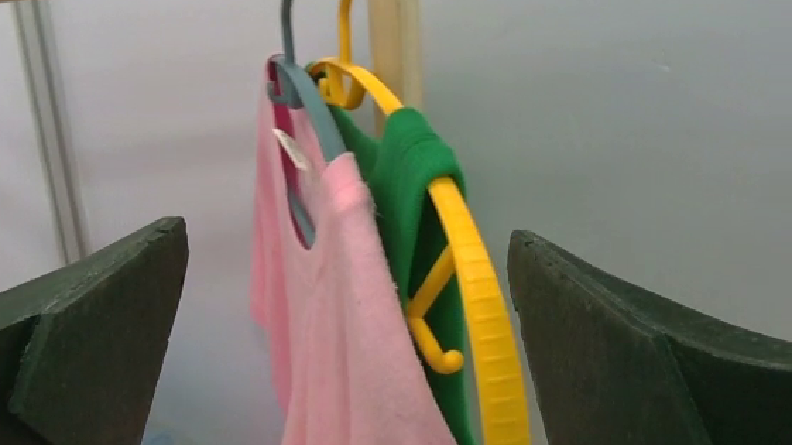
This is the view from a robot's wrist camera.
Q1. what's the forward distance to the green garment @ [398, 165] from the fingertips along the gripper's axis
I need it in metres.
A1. 0.055 m

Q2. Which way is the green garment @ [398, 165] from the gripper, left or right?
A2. Right

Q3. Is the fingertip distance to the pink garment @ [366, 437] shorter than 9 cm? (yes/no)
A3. Yes

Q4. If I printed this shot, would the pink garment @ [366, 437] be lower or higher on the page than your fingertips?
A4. Lower

